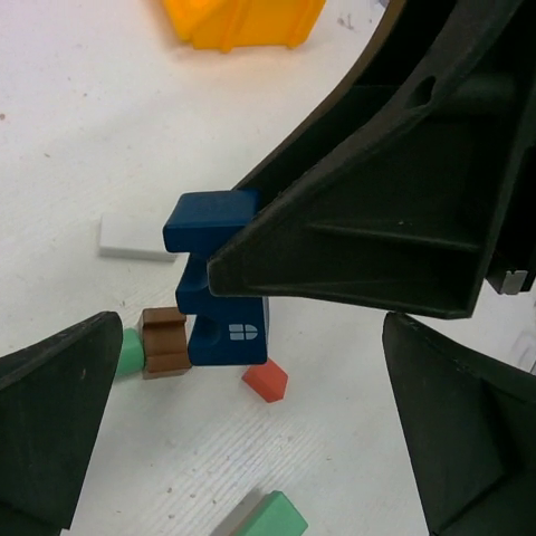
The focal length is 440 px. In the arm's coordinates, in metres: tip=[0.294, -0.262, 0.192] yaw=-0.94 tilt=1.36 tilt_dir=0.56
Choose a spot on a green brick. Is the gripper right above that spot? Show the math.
Green brick: pixel (273, 517)
Spot straight below the gripper: (234, 356)
Offset right in the image ≈ 0.070 m
Offset up in the image ≈ -0.056 m
Image right, in the arm's axes = (cos(yaw), sin(yaw)) = (cos(-0.94), sin(-0.94)) = (0.590, -0.808)
Image up, in the arm's axes = (-sin(yaw), cos(yaw)) = (0.808, 0.590)
Move = offset right × image right + offset up × image up = 0.070 × (0.590, -0.808) + (-0.056) × (0.808, 0.590) = (-0.004, -0.090) m
Target = tip + move = (0.294, -0.262) + (-0.004, -0.090) = (0.290, -0.352) m
Distance to move = √((-0.004)² + (-0.090)²) = 0.090 m
Lined up (within 0.02 m)? 0.090 ≥ 0.02, so no
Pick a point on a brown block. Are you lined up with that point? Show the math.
Brown block: pixel (164, 343)
Spot straight below the gripper: (234, 356)
Offset right in the image ≈ -0.012 m
Offset up in the image ≈ 0.051 m
Image right, in the arm's axes = (cos(yaw), sin(yaw)) = (cos(-0.94), sin(-0.94)) = (0.590, -0.808)
Image up, in the arm's axes = (-sin(yaw), cos(yaw)) = (0.808, 0.590)
Move = offset right × image right + offset up × image up = -0.012 × (0.590, -0.808) + 0.051 × (0.808, 0.590) = (0.034, 0.040) m
Target = tip + move = (0.294, -0.262) + (0.034, 0.040) = (0.328, -0.222) m
Distance to move = √(0.034² + 0.040²) = 0.052 m
Lined up (within 0.02 m)? 0.052 ≥ 0.02, so no
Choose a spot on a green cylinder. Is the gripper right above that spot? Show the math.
Green cylinder: pixel (132, 351)
Spot straight below the gripper: (234, 356)
Offset right in the image ≈ -0.033 m
Offset up in the image ≈ 0.041 m
Image right, in the arm's axes = (cos(yaw), sin(yaw)) = (cos(-0.94), sin(-0.94)) = (0.590, -0.808)
Image up, in the arm's axes = (-sin(yaw), cos(yaw)) = (0.808, 0.590)
Move = offset right × image right + offset up × image up = -0.033 × (0.590, -0.808) + 0.041 × (0.808, 0.590) = (0.014, 0.051) m
Target = tip + move = (0.294, -0.262) + (0.014, 0.051) = (0.308, -0.211) m
Distance to move = √(0.014² + 0.051²) = 0.053 m
Lined up (within 0.02 m)? 0.053 ≥ 0.02, so no
